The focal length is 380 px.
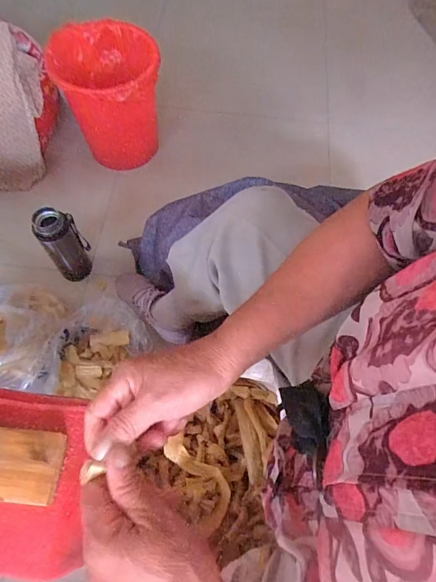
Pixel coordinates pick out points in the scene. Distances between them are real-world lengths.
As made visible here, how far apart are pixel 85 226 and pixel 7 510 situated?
0.83m

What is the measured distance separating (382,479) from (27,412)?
0.32 meters

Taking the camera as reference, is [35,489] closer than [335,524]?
No

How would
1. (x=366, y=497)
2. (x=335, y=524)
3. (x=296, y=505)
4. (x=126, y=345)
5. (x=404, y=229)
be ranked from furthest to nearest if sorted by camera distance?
1. (x=126, y=345)
2. (x=296, y=505)
3. (x=404, y=229)
4. (x=335, y=524)
5. (x=366, y=497)

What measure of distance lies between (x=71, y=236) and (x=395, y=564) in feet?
2.49

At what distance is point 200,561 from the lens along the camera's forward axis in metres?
0.23

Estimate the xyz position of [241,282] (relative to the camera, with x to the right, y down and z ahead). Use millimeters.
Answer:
(31, -11, 492)

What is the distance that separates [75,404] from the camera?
1.243 feet

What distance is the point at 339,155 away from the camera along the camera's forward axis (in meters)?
1.70

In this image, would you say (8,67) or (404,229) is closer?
(404,229)

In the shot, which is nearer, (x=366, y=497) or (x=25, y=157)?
(x=366, y=497)

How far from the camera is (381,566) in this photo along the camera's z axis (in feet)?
0.61

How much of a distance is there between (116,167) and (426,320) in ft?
3.24

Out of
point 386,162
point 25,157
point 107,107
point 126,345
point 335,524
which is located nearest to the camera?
point 335,524

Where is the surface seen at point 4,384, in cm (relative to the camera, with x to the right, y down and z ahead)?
(-41.0, 18.0, 73.4)

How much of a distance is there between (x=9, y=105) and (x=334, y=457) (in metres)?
0.94

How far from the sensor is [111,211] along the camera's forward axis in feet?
3.46

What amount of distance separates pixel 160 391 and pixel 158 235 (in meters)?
0.57

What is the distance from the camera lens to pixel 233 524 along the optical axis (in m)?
0.53

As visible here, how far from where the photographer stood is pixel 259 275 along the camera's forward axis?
0.48m

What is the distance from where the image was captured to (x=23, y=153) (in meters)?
0.91

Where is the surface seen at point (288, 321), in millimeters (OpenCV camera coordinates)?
(58, 25, 317)

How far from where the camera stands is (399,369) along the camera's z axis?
0.22m
